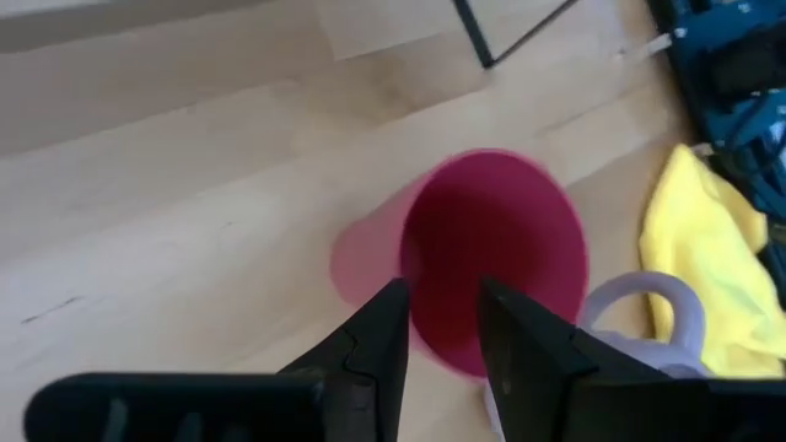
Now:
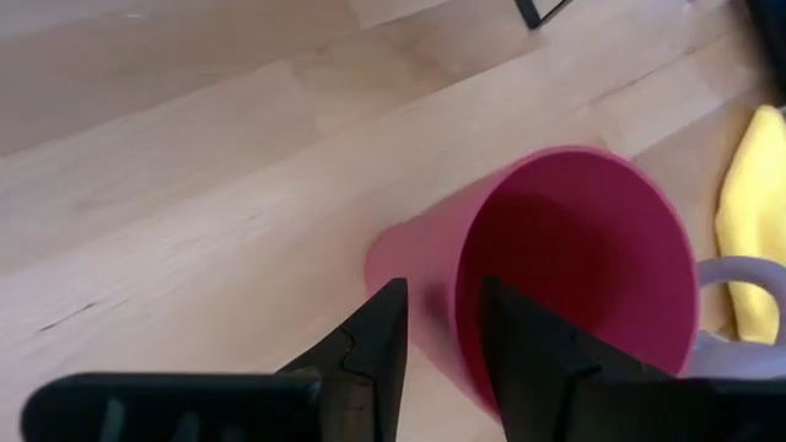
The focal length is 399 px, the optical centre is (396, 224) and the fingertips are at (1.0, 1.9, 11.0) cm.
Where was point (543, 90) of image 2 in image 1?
[494, 121]
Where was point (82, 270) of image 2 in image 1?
[68, 267]
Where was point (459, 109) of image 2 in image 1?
[419, 135]
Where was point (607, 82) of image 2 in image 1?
[551, 118]
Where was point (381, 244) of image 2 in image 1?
[344, 248]
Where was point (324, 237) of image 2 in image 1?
[294, 241]
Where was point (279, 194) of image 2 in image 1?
[253, 203]
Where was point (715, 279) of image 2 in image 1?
[630, 290]
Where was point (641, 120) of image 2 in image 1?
[580, 152]
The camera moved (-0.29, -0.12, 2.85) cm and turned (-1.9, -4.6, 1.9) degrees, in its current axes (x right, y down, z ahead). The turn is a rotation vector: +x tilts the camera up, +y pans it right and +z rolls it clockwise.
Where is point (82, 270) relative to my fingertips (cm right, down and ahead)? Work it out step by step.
In image 1: (68, 267)
Lens distortion: small
Corrected for the turn = (68, 267) rotated by (1.9, 4.6, -1.9) degrees = (121, 261)
Shift in x = 121 − 82 = 39 px
Pixels from centre = 121 − 396 = -275 px
Depth = (focal length × move right − pixels from centre × move ahead) ÷ shift = (399 × (-0.29) − (-275) × 2.85) ÷ 39 = (-115.71 − (-783.75)) ÷ 39 = 668.04 ÷ 39 = 17.1 cm
Right of the camera ≈ -13.7 cm
Down from the camera ≈ 2.0 cm
Offset = (right, down, depth) − fingertips = (-13.7, 2.0, 17.1) − (1.0, 1.9, 11.0) = (-14.7, 0.1, 6.1) cm
If I closed now, would that point be between the fingertips? no
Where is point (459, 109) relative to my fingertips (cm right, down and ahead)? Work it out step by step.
In image 1: (419, 135)
Lens distortion: small, but the point shifts too little to triangulate reliably
Estimated depth ≈ 24.6 cm
Right of the camera = (x − centre x) × depth ÷ focal length = (459 − 396) × 24.6 ÷ 399 = 3.9 cm
Down from the camera = (y − centre y) × depth ÷ focal length = (109 − 224) × 24.6 ÷ 399 = -7.1 cm
Offset = (right, down, depth) − fingertips = (3.9, -7.1, 24.6) − (1.0, 1.9, 11.0) = (2.9, -9.0, 13.6) cm
If I closed now, would that point be between the fingertips? no
